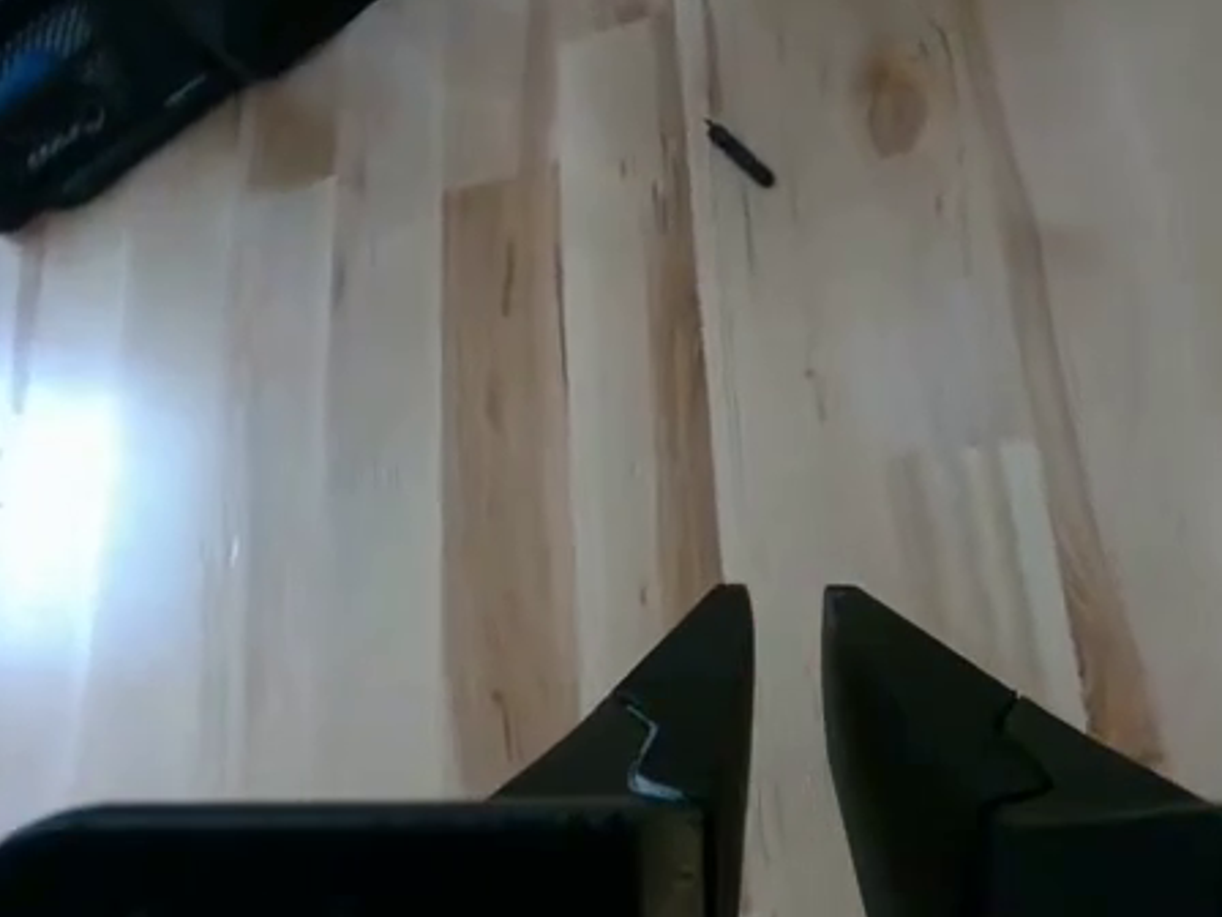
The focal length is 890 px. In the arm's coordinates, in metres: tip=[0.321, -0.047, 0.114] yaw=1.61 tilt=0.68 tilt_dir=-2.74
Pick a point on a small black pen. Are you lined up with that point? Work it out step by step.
Small black pen: pixel (740, 154)
Spot straight below the gripper: (897, 683)
Error right in the picture ≈ -0.039 m
Error up in the picture ≈ 0.161 m
Picture right, in the arm's axes = (cos(yaw), sin(yaw)) = (cos(1.61), sin(1.61)) = (-0.039, 0.999)
Picture up, in the arm's axes = (-sin(yaw), cos(yaw)) = (-0.999, -0.039)
Move = error right × picture right + error up × picture up = -0.039 × (-0.039, 0.999) + 0.161 × (-0.999, -0.039) = (-0.159, -0.045) m
Goal = tip + move = (0.321, -0.047) + (-0.159, -0.045) = (0.162, -0.092) m
Length of the move = √((-0.159)² + (-0.045)²) = 0.165 m
Lined up (within 0.02 m)? 0.165 ≥ 0.02, so no
